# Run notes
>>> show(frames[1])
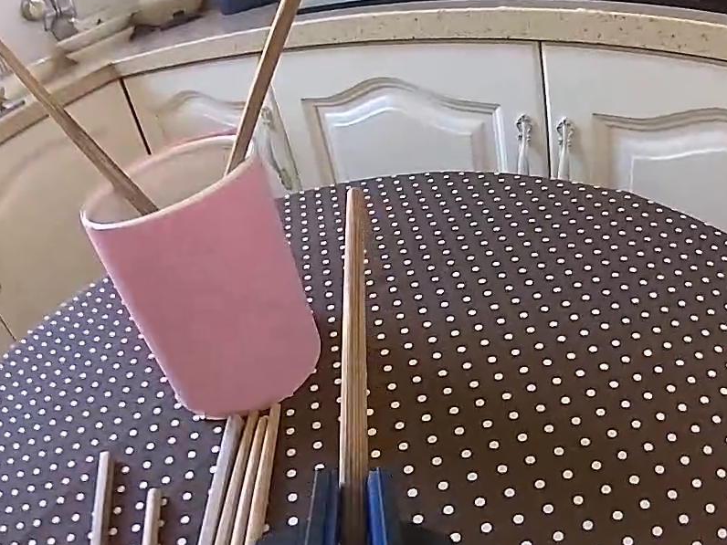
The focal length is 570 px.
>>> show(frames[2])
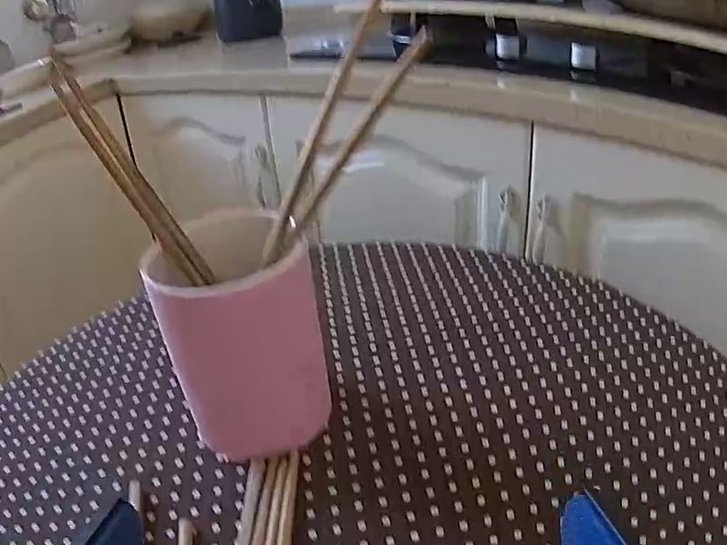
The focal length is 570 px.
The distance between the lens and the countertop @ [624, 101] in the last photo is 51.3 cm.
